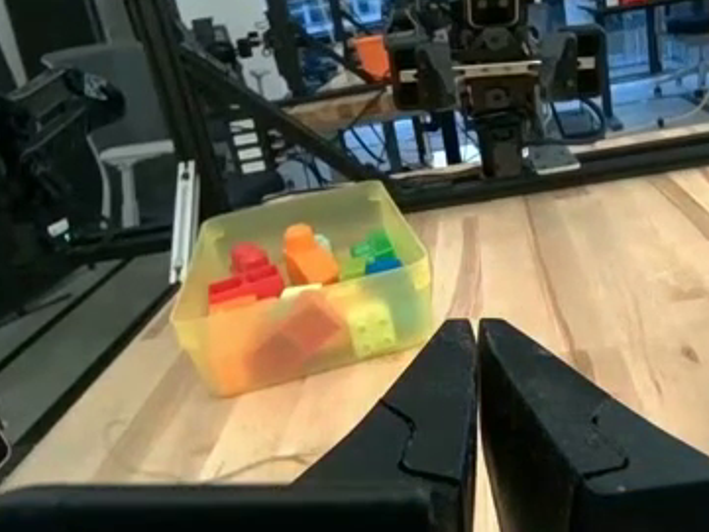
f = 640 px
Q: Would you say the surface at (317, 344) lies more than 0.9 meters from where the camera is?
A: no
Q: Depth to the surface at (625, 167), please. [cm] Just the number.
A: 69.8
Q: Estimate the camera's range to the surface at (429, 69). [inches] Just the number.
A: 21.4
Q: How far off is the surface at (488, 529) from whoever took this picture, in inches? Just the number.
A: 11.8
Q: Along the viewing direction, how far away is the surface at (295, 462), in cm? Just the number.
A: 38.3
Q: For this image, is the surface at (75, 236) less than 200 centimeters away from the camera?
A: yes
